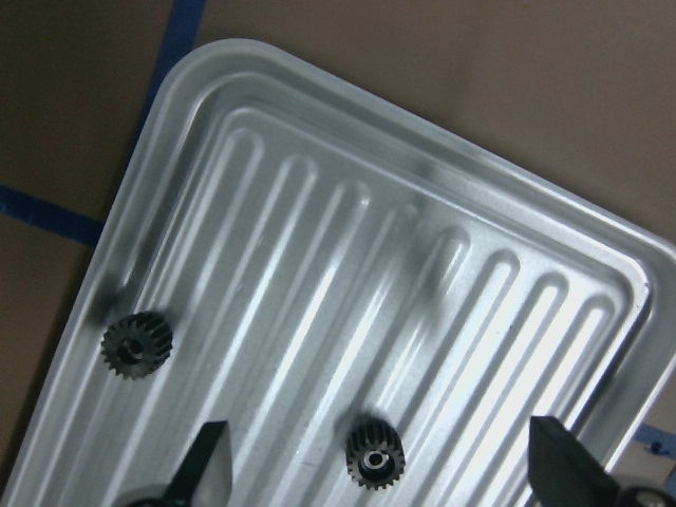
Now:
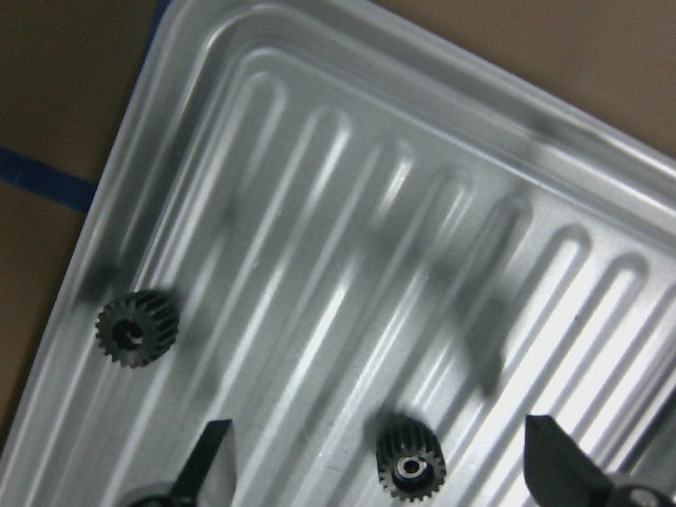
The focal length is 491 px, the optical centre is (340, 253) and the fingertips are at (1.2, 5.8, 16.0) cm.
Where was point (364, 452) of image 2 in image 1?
[335, 449]
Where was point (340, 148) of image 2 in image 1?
[309, 189]
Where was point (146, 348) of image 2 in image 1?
[145, 362]
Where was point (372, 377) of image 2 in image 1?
[340, 383]
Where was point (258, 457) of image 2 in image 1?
[242, 457]
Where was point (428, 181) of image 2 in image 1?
[383, 215]
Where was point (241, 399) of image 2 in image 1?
[227, 405]
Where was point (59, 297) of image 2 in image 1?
[70, 320]
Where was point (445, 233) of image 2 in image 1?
[398, 259]
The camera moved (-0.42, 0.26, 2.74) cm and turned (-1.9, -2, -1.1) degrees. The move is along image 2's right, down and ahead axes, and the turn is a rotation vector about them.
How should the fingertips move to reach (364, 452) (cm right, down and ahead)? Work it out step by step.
In image 1: (335, 449)
Lens distortion: small
Corrected for the turn = (335, 449) rotated by (1.9, 2, 1.1) degrees = (349, 430)
Parallax in y = 430 - 452 = -22 px
Pixels from centre = 430 - 253 = 177 px
Depth = (focal length × move down - pixels from centre × move ahead) / parallax = (491 × 0.26 - 177 × 2.74) / (-22) = (127.66 - 484.98) / (-22) = -357.32 / (-22) = 16.2 cm
Right of the camera = (x - centre x) × depth / focal length = (364 - 340) × 16.2 / 491 = 0.8 cm
Down from the camera = (y - centre y) × depth / focal length = (452 - 253) × 16.2 / 491 = 6.6 cm
From the fingertips = (right, down, depth) - fingertips = (0.8, 6.6, 16.2) - (1.2, 5.8, 16.0) = (-0.4, 0.8, 0.2) cm
Between the fingers? yes
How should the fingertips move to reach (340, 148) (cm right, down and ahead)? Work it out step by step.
In image 1: (309, 189)
Lens distortion: small
Corrected for the turn = (309, 189) rotated by (1.9, 2, 1.1) degrees = (327, 172)
Parallax in y = 172 - 148 = 24 px
Pixels from centre = 172 - 253 = -81 px
Depth = (focal length × move down - pixels from centre × move ahead) / parallax = (491 × 0.26 - (-81) × 2.74) / 24 = (127.66 - (-221.94)) / 24 = 349.6 / 24 = 14.6 cm
Right of the camera = (x - centre x) × depth / focal length = (340 - 340) × 14.6 / 491 = 0.0 cm
Down from the camera = (y - centre y) × depth / focal length = (148 - 253) × 14.6 / 491 = -3.1 cm
From the fingertips = (right, down, depth) - fingertips = (0.0, -3.1, 14.6) - (1.2, 5.8, 16.0) = (-1.2, -8.9, -1.4) cm
Between the fingers? no
